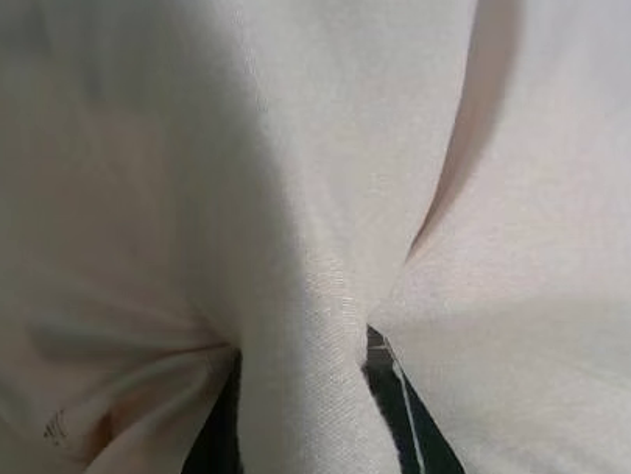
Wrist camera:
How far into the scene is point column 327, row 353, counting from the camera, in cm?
6.5 centimetres

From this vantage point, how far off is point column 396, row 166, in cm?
9.5 centimetres

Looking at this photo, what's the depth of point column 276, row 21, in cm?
7.7 centimetres

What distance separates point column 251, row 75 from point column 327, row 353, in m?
0.030 metres

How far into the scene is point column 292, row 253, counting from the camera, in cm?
6.5 centimetres

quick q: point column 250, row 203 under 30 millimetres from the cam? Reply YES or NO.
NO

